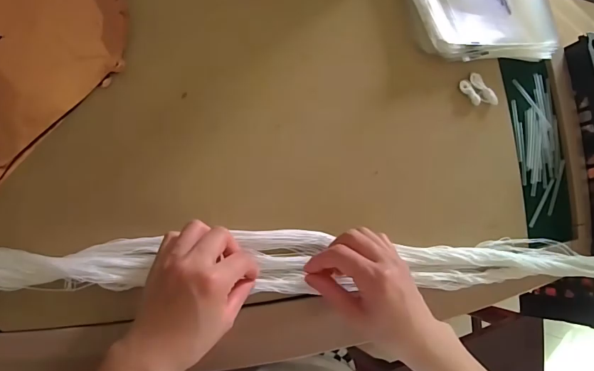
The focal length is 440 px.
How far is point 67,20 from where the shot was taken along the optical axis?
0.352 m

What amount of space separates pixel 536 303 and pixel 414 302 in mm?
497

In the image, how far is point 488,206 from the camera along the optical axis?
473 mm

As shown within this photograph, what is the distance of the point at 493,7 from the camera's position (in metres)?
0.480

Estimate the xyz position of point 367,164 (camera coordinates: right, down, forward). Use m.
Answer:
(0.071, -0.022, 0.437)

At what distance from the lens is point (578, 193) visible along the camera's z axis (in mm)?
520

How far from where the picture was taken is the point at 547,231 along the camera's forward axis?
0.501 metres

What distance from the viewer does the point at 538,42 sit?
490 millimetres

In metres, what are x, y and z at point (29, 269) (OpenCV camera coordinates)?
(-0.228, 0.068, 0.318)

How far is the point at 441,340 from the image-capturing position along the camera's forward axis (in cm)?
34.1

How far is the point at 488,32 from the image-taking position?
18.41 inches

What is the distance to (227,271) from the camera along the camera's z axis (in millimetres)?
313

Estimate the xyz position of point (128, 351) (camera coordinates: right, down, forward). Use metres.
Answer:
(-0.119, 0.117, 0.277)
